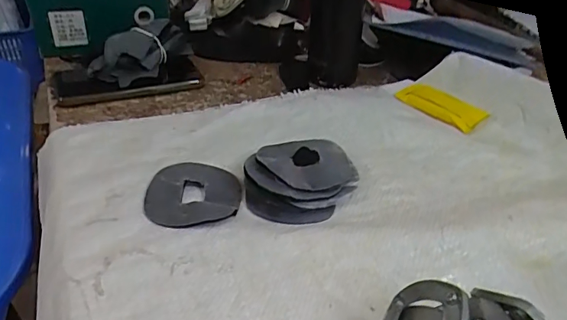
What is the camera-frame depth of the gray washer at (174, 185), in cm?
38.9
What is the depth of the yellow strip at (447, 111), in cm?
54.6
